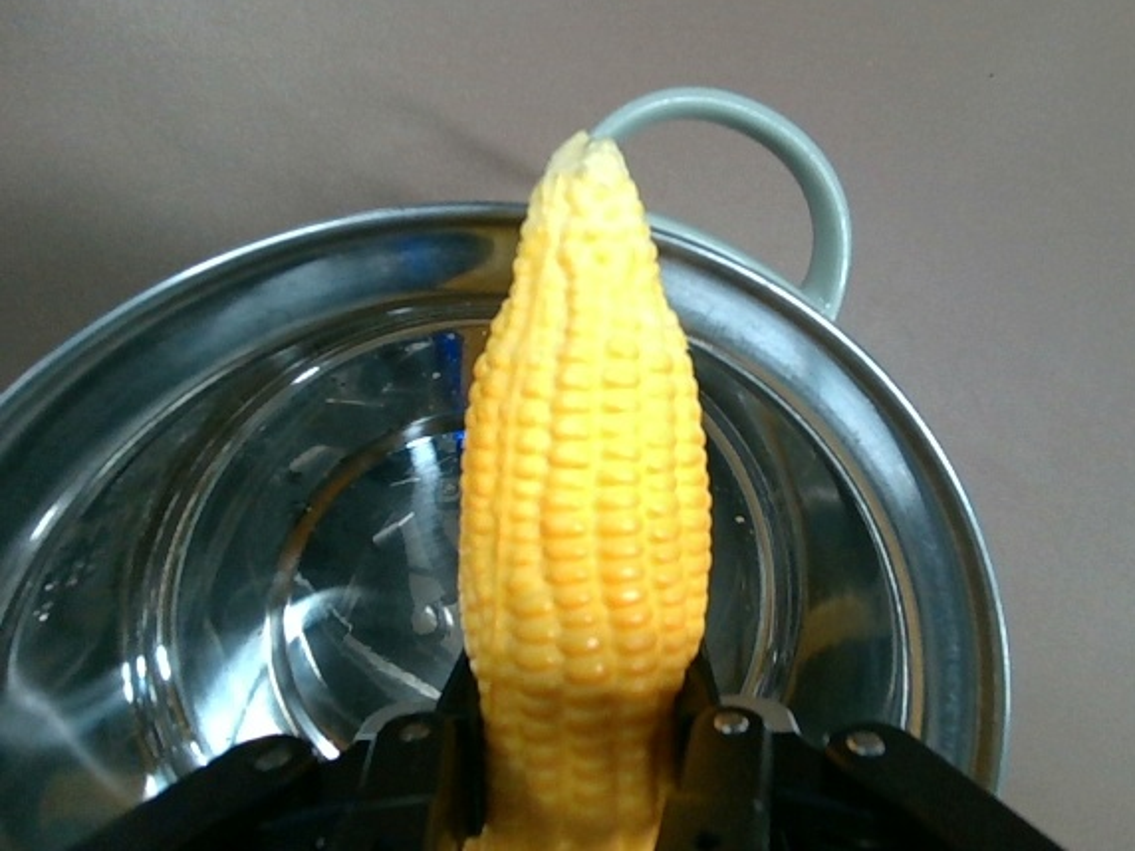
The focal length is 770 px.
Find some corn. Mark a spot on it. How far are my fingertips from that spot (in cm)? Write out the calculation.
Where the fingertips would meet: at (589, 657), depth ≈ 16.4 cm
Corn: at (584, 532), depth ≈ 12.5 cm
Forward = object depth - fingertip depth = 12.5 - 16.4 = -3.9 cm
Right of the fingertips ≈ 0.2 cm
Down from the fingertips ≈ -3.5 cm
Distance = √(forward² + right² + down²) = √((-3.9)² + 0.2² + (-3.5)²) = 5.2 cm
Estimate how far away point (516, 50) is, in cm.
27.1
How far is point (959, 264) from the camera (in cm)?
31.5
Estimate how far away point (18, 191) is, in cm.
24.4
